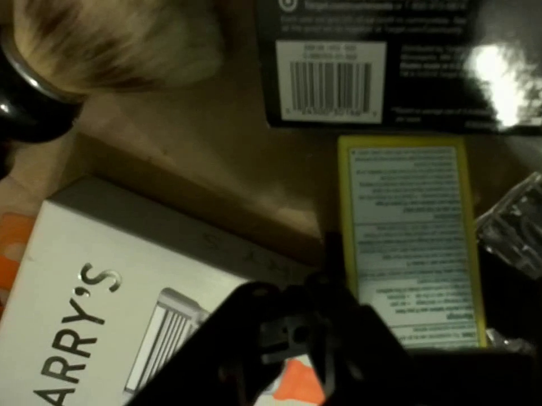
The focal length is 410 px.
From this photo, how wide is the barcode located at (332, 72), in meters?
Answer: Best guess: 0.034 meters.
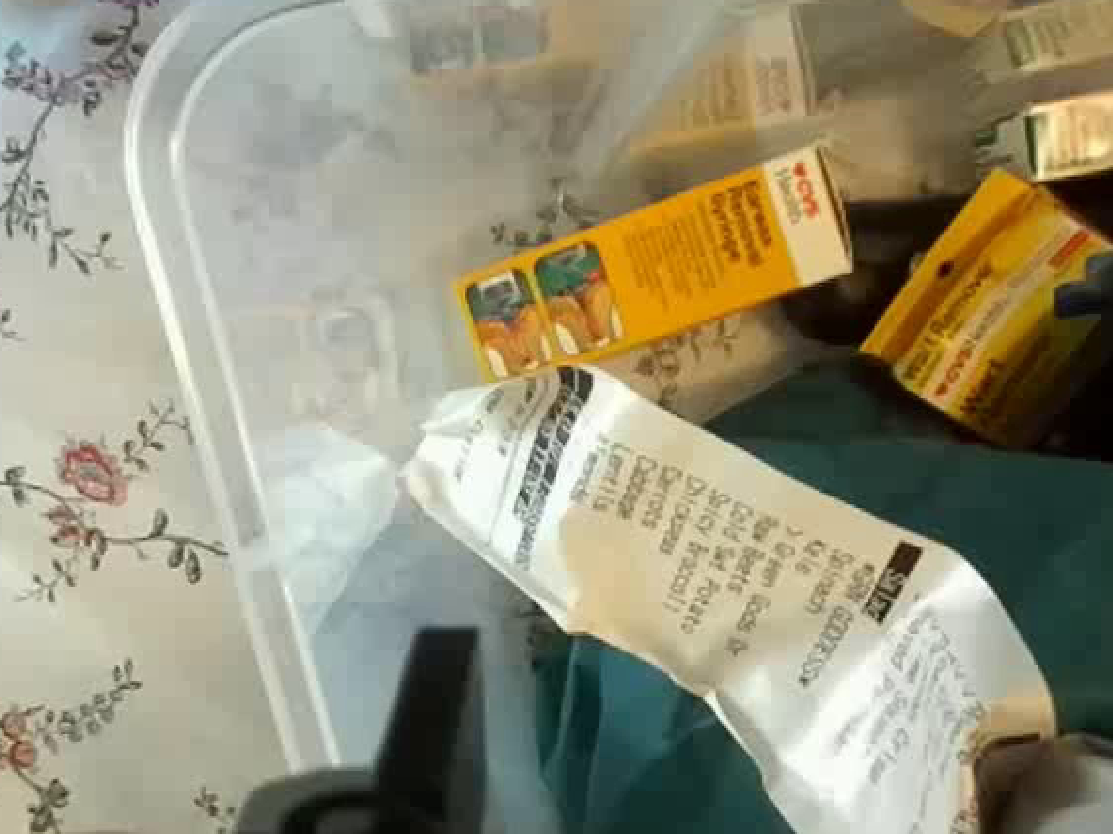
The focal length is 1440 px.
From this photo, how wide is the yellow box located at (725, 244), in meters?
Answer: Best guess: 0.042 meters.
